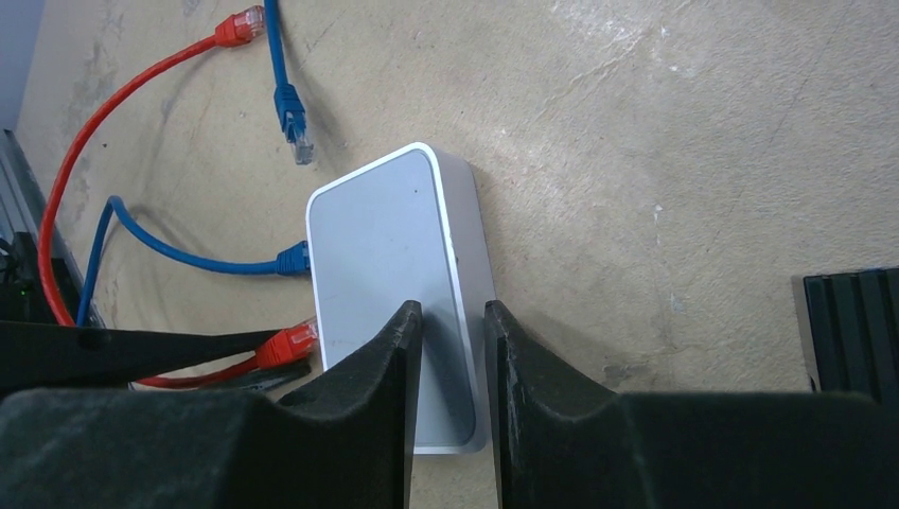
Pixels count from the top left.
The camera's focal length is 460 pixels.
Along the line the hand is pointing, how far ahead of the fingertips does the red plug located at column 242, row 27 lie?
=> about 18.3 cm
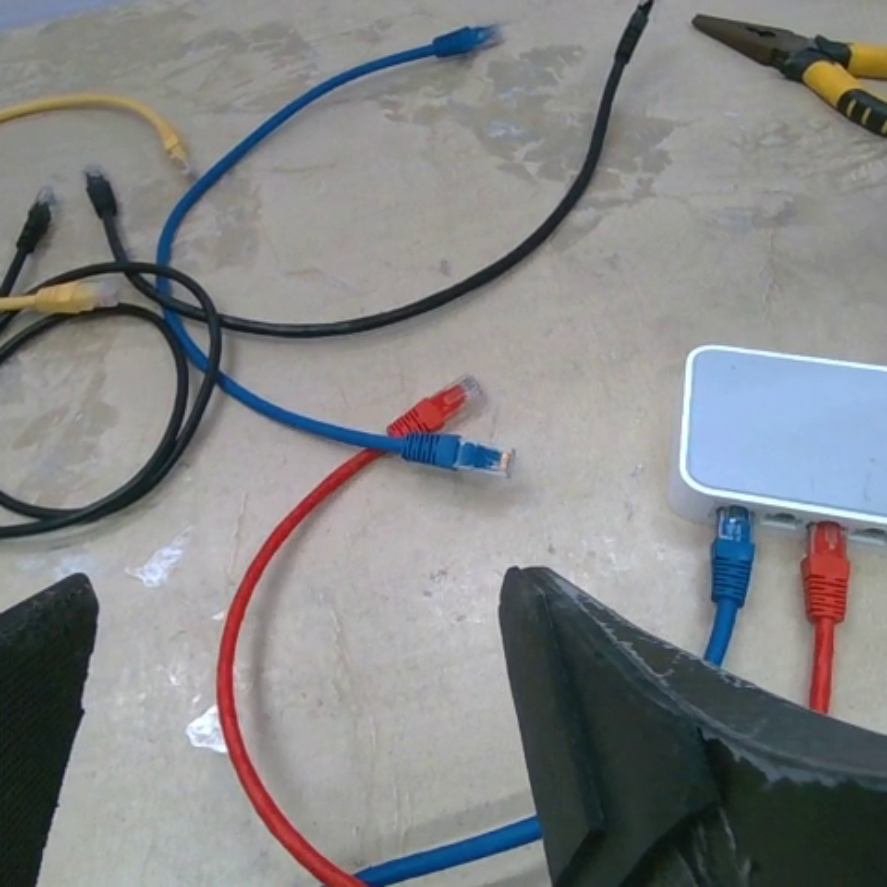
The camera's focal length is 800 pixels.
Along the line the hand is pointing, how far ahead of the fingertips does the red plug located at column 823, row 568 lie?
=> about 6.8 cm
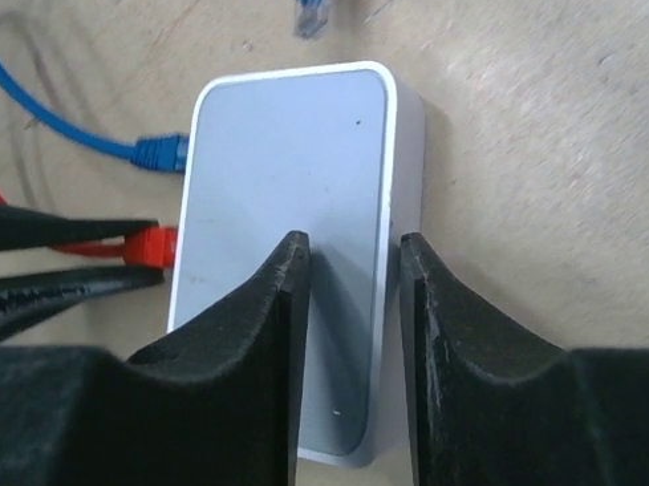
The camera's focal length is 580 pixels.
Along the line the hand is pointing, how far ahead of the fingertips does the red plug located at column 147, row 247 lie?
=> about 3.3 cm
